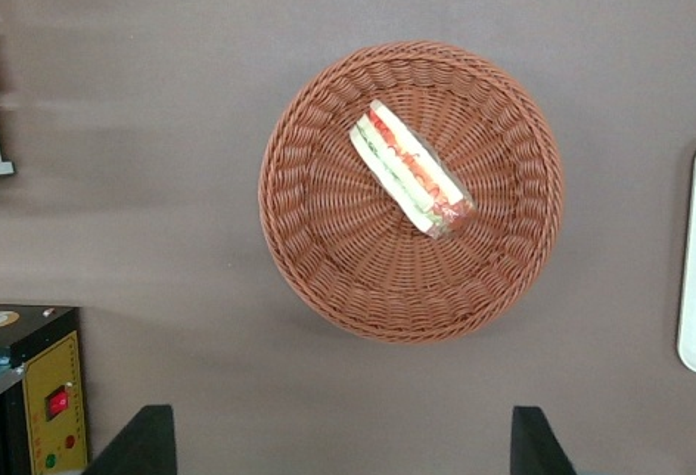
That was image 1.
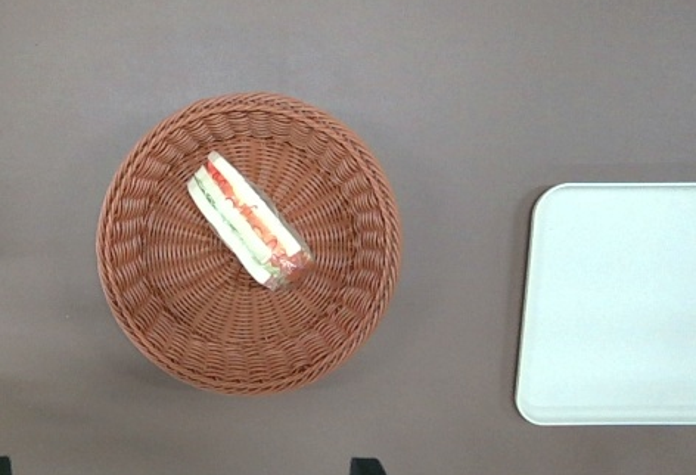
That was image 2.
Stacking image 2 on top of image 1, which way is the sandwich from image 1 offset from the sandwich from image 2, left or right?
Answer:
Right.
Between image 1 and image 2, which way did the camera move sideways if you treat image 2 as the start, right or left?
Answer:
Left.
